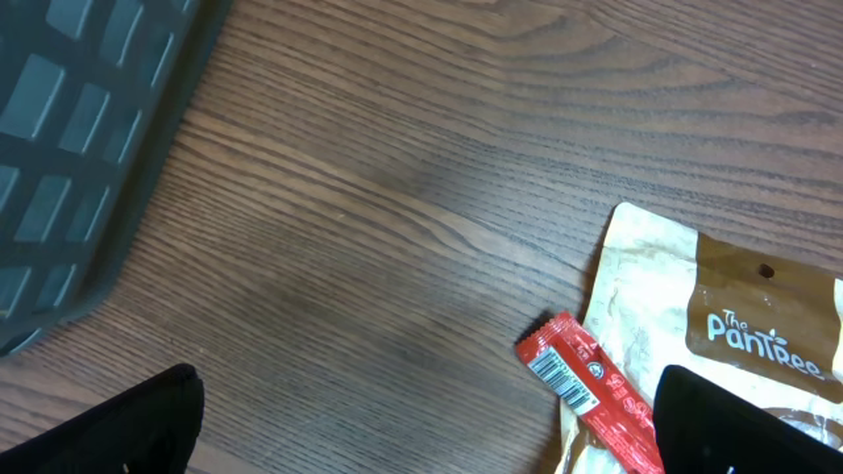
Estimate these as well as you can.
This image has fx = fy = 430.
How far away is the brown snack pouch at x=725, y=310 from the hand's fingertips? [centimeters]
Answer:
Looks like 17.7 centimeters.
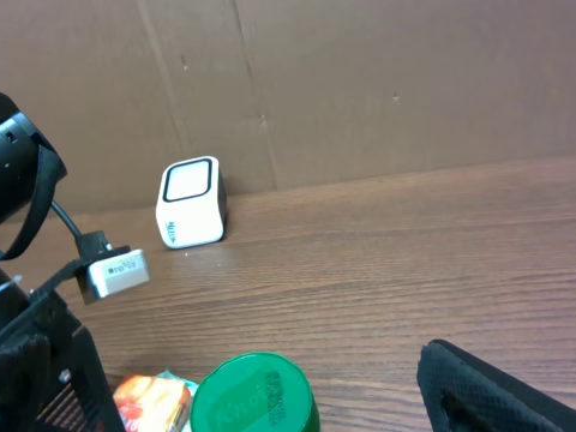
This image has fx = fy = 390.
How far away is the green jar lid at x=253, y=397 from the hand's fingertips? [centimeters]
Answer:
Looks like 12.4 centimeters.
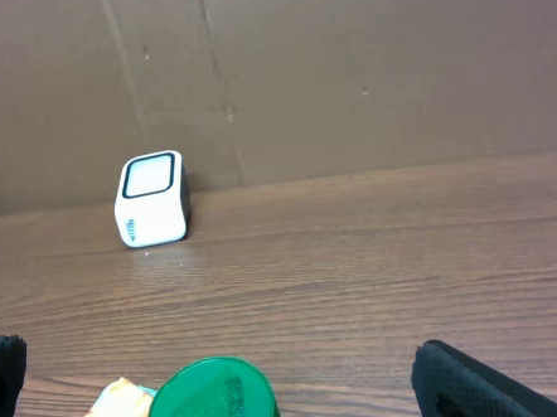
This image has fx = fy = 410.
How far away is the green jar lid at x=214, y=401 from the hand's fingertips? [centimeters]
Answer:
Looks like 12.5 centimeters.
